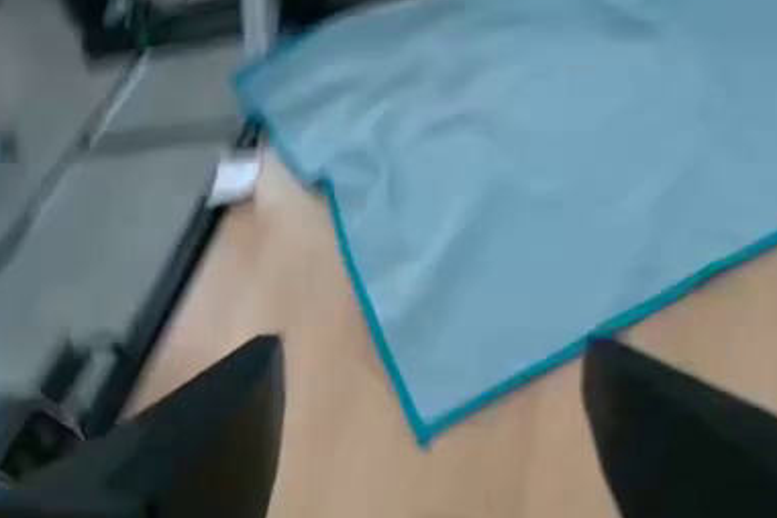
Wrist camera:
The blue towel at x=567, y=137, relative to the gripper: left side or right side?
right
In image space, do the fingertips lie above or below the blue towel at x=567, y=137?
below
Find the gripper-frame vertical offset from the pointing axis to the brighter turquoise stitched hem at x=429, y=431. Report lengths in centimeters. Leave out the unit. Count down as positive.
12.0
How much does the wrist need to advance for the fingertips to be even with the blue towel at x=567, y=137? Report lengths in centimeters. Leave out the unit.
31.0
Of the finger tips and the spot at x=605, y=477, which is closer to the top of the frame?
the finger tips
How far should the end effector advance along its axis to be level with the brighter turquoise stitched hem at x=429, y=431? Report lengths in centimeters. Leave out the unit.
16.3
